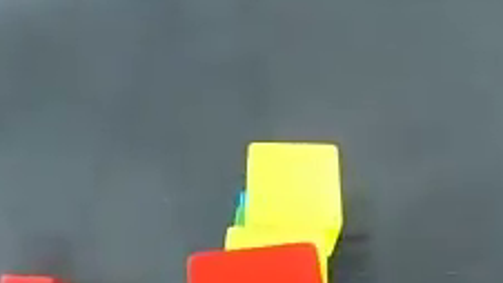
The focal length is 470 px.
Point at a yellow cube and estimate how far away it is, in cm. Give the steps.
Pixel: (294, 179)
Edge pixels: (245, 195), (340, 201)
Span in the image = sqrt((340 - 245)^2 + (201 - 195)^2) = 95 px
Physical span: about 3.0 cm
Depth = focal length * physical span / span in the image = 470 * 3.0 / 95 = 14.8 cm
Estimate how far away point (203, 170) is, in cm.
25.0
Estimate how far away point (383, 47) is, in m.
0.300
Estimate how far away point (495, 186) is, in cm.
24.5
